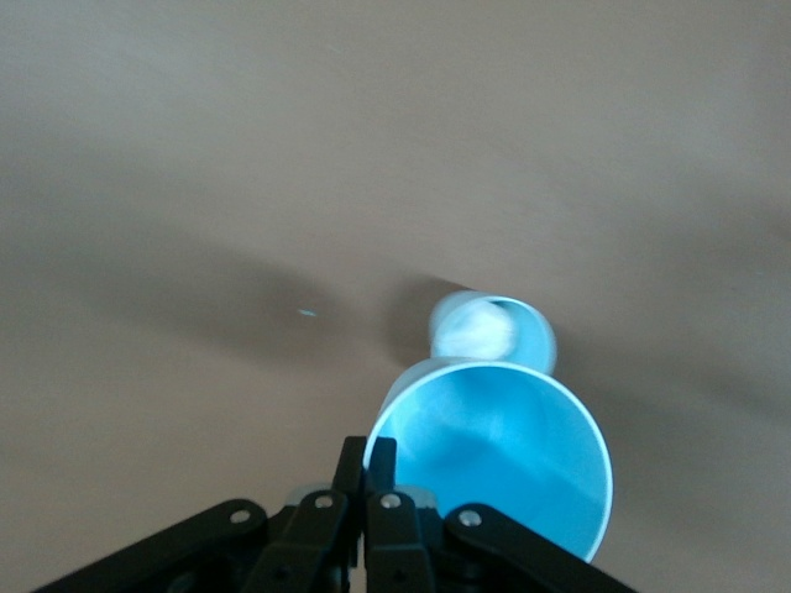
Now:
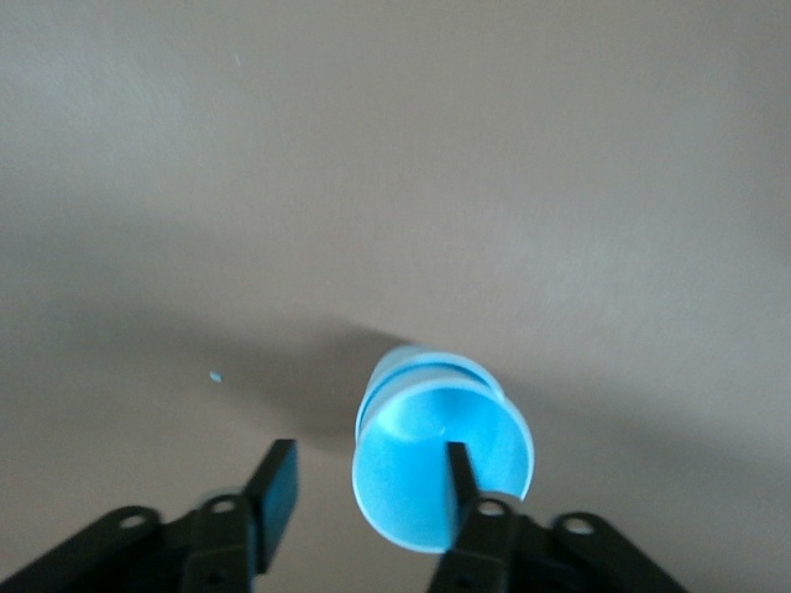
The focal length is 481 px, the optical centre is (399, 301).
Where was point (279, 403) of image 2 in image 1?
[358, 335]
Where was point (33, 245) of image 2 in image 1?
[164, 201]
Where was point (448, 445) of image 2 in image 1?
on the gripper
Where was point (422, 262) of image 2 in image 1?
[478, 223]
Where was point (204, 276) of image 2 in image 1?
[300, 230]
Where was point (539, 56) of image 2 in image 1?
[586, 49]
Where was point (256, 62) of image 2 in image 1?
[348, 50]
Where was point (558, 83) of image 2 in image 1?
[600, 73]
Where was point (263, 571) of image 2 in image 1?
on the gripper
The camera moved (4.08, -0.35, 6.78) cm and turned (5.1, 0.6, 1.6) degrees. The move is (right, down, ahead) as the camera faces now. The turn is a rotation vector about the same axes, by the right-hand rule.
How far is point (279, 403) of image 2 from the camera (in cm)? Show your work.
Same point in image 1: (358, 335)
Lens distortion: small
Corrected for the turn = (358, 335) rotated by (-5.1, -0.6, -1.6) degrees = (354, 380)
Shift in x = 354 - 279 = 75 px
Pixels from centre = 354 - 399 = -45 px
Depth = (focal length × move right - pixels from centre × move ahead) / shift = (481 × 4.08 - (-45) × 6.78) / 75 = (1962.48 - (-305.1)) / 75 = 2267.58 / 75 = 30.2 cm
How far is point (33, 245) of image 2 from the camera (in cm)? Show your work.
Same point in image 1: (164, 201)
Lens distortion: small
Corrected for the turn = (164, 201) rotated by (-5.1, -0.6, -1.6) degrees = (159, 251)
Shift in x = 159 - 33 = 126 px
Pixels from centre = 159 - 399 = -240 px
Depth = (focal length × move right - pixels from centre × move ahead) / shift = (481 × 4.08 - (-240) × 6.78) / 126 = (1962.48 - (-1627.2)) / 126 = 3589.68 / 126 = 28.5 cm
